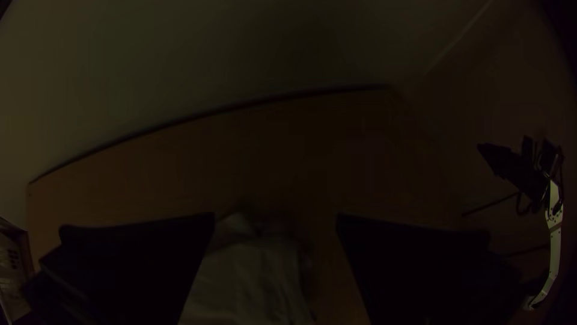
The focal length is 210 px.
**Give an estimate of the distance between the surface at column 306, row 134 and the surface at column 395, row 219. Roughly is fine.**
About 31 centimetres.

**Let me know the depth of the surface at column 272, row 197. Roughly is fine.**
About 39 centimetres.

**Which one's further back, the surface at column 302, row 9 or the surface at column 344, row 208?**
The surface at column 344, row 208.

